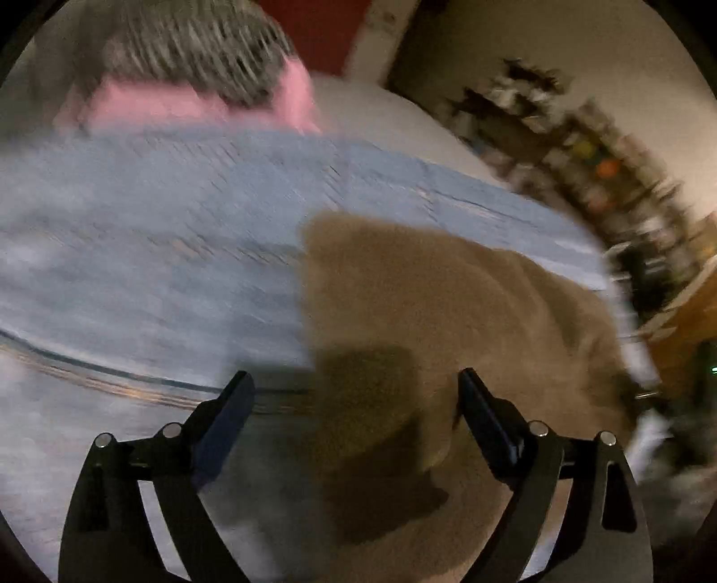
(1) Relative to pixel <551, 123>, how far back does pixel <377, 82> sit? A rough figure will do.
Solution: Estimated 1.1 m.
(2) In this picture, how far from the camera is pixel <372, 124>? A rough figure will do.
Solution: It's 1.1 m away.
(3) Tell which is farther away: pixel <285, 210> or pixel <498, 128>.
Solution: The farther one is pixel <498, 128>.
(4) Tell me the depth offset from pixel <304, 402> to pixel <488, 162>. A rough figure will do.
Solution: About 2.2 m.
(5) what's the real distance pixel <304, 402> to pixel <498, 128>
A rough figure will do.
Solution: roughly 3.4 m
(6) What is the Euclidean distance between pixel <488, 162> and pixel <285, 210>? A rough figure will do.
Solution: I get 2.9 m.
